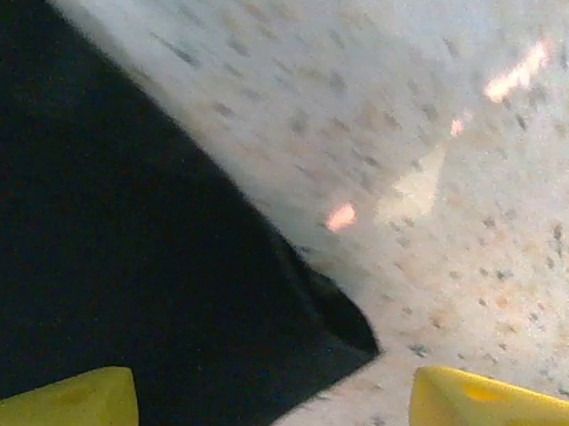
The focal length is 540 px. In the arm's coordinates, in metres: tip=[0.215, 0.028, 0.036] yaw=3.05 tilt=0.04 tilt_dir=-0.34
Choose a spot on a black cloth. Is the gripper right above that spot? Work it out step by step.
Black cloth: pixel (11, 251)
Spot straight below the gripper: (276, 297)
Error right in the image ≈ -0.058 m
Error up in the image ≈ 0.011 m
Image right, in the arm's axes = (cos(yaw), sin(yaw)) = (cos(3.05), sin(3.05)) = (-0.996, 0.091)
Image up, in the arm's axes = (-sin(yaw), cos(yaw)) = (-0.091, -0.996)
Move = error right × image right + error up × image up = -0.058 × (-0.996, 0.091) + 0.011 × (-0.091, -0.996) = (0.057, -0.016) m
New position = tip + move = (0.215, 0.028) + (0.057, -0.016) = (0.272, 0.012) m
Distance to move = √(0.057² + (-0.016)²) = 0.059 m
Lined up (within 0.02 m)? 0.059 ≥ 0.02, so no
